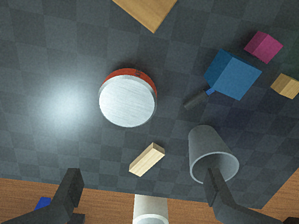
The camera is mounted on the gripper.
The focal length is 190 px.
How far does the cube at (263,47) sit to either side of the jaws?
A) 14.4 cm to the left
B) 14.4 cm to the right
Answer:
B
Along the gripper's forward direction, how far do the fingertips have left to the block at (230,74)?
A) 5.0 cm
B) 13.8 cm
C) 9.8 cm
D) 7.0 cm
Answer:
B
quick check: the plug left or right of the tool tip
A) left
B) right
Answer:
B
